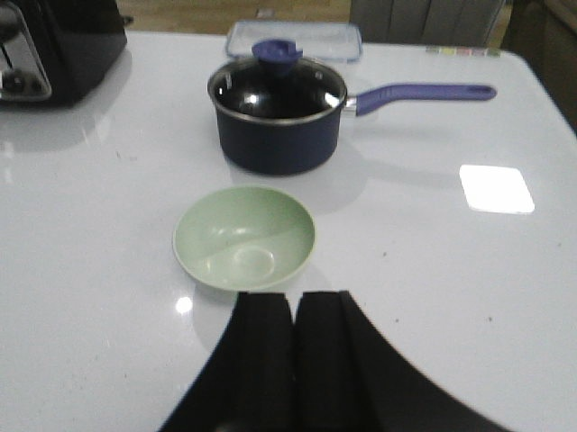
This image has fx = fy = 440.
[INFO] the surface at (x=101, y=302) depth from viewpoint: 0.427 meters.
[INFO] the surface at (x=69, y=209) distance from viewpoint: 0.516 meters.
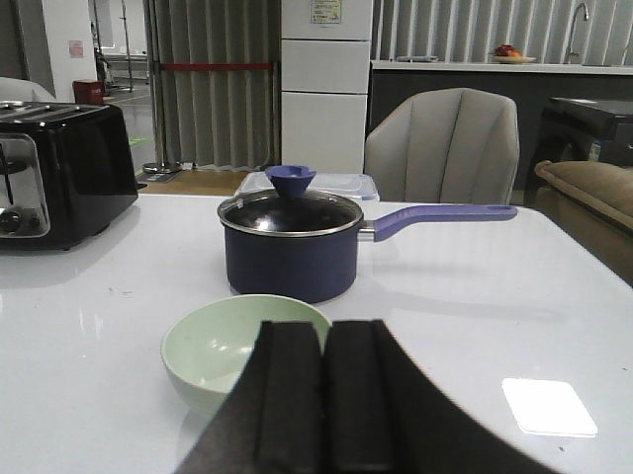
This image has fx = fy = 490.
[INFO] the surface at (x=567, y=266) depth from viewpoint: 0.674 meters.
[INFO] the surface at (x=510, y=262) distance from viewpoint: 0.680 meters.
